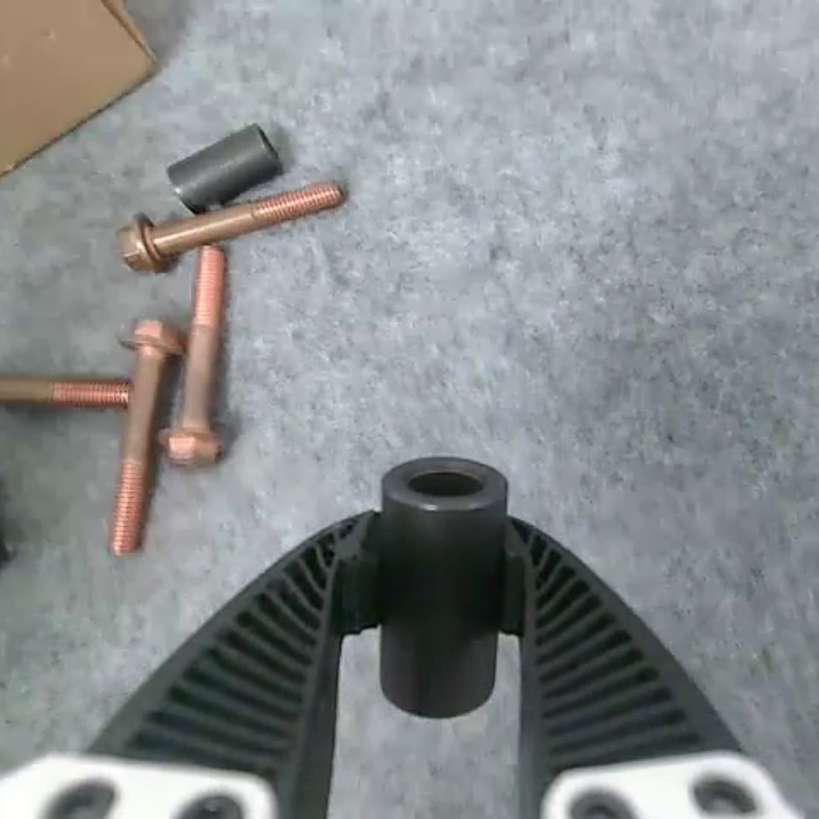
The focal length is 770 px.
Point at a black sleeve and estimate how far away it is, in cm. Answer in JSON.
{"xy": [441, 589], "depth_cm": 11.3}
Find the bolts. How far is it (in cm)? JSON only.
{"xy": [195, 350], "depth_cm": 25.1}
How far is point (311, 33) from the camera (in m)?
0.285
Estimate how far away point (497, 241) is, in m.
0.258
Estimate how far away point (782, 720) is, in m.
0.214
